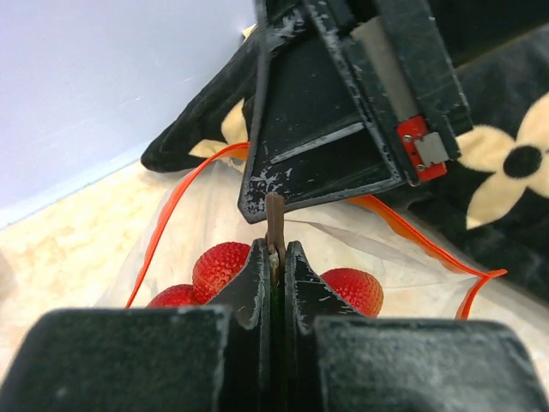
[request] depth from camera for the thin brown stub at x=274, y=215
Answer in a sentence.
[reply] The thin brown stub at x=274, y=215 sits about 125 mm away.
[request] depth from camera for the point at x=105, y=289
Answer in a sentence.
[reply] The point at x=105, y=289 sits about 424 mm away.
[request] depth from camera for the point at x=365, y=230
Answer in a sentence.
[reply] The point at x=365, y=230 sits about 459 mm away.
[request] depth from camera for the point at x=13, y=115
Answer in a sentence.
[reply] The point at x=13, y=115 sits about 493 mm away.
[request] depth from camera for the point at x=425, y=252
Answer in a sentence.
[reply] The point at x=425, y=252 sits about 424 mm away.
